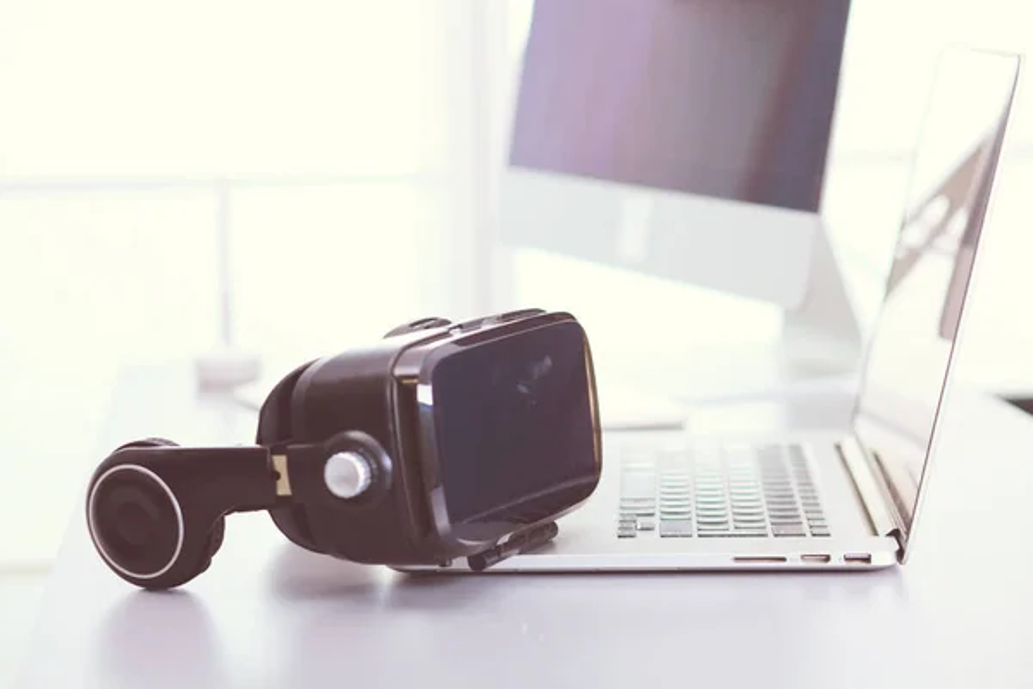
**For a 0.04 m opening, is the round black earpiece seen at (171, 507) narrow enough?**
nope

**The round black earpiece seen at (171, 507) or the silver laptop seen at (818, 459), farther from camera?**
The silver laptop, it's more distant.

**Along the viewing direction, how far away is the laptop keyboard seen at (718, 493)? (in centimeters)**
117.6 cm.

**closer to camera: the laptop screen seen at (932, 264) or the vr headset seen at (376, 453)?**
The vr headset, it seems.

